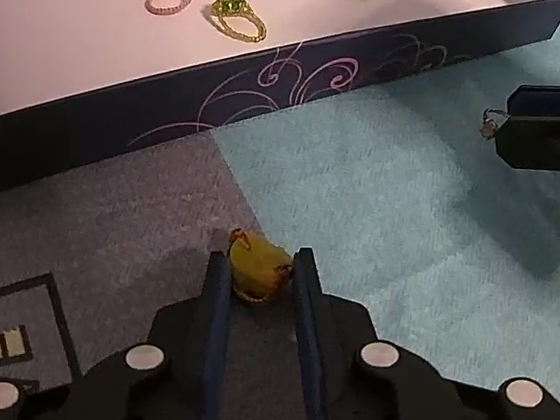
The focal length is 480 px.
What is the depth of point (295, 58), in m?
0.15
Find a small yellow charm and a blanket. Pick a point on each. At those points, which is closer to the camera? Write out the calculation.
Small yellow charm: at (255, 267), depth ≈ 12.3 cm
Blanket: at (393, 203), depth ≈ 15.1 cm
Comparison: 12.3 < 15.1
Answer: small yellow charm
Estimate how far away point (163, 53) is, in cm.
18.1
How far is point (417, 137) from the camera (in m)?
0.17
